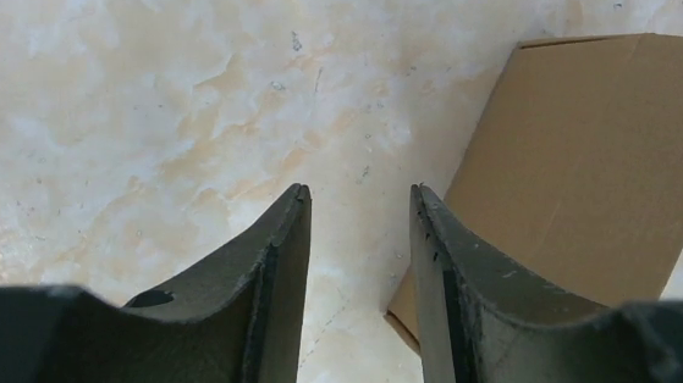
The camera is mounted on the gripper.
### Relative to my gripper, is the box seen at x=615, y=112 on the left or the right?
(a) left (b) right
b

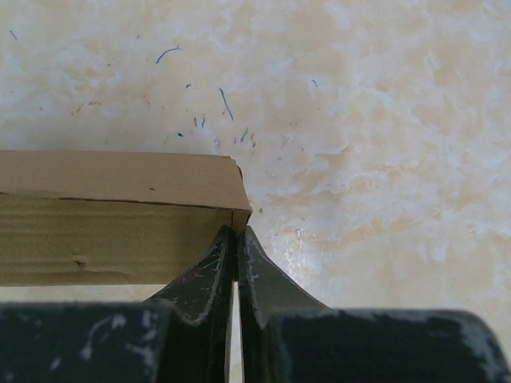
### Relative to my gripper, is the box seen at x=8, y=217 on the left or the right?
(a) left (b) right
a

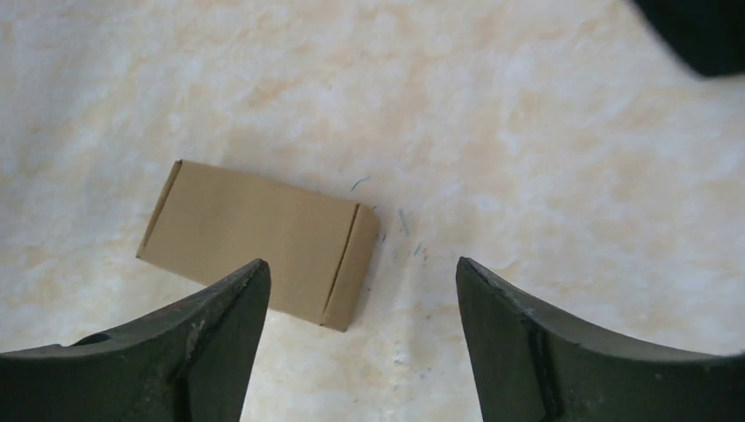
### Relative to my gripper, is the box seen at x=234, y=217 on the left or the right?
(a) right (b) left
b

